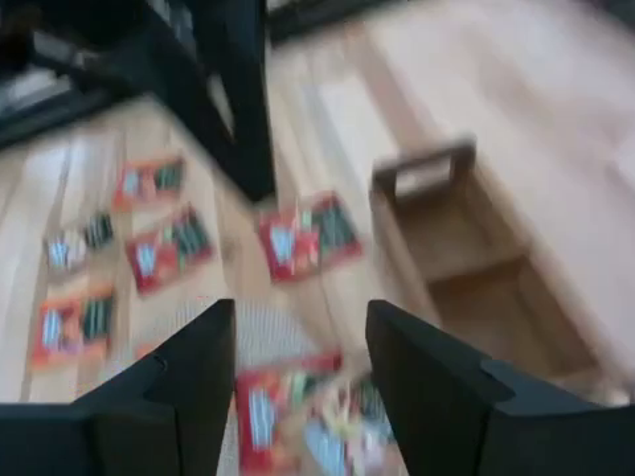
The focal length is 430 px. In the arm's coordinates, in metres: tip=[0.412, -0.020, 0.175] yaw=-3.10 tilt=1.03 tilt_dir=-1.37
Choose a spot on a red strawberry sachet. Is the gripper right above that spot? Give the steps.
Red strawberry sachet: pixel (307, 236)
Spot straight below the gripper: (363, 455)
Offset right in the picture ≈ -0.022 m
Offset up in the picture ≈ 0.165 m
Picture right, in the arm's axes = (cos(yaw), sin(yaw)) = (cos(-3.10), sin(-3.10)) = (-0.999, -0.042)
Picture up, in the arm's axes = (-sin(yaw), cos(yaw)) = (0.042, -0.999)
Move = offset right × picture right + offset up × picture up = -0.022 × (-0.999, -0.042) + 0.165 × (0.042, -0.999) = (0.029, -0.164) m
Goal = tip + move = (0.412, -0.020) + (0.029, -0.164) = (0.441, -0.184) m
Length of the move = √(0.029² + (-0.164)²) = 0.167 m
Lined up (within 0.02 m)? 0.167 ≥ 0.02, so no
